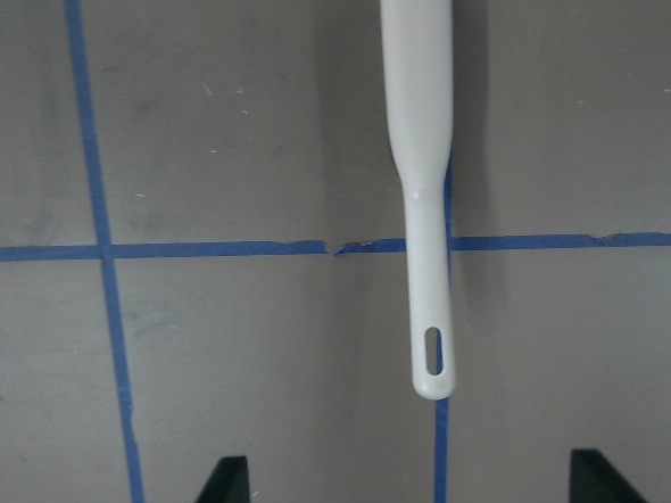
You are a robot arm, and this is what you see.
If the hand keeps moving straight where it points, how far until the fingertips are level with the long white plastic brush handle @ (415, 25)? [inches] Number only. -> 5.8
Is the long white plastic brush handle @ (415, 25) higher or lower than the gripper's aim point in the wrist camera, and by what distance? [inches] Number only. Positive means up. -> 7.1
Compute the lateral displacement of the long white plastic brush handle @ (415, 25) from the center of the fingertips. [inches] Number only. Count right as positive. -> 0.5
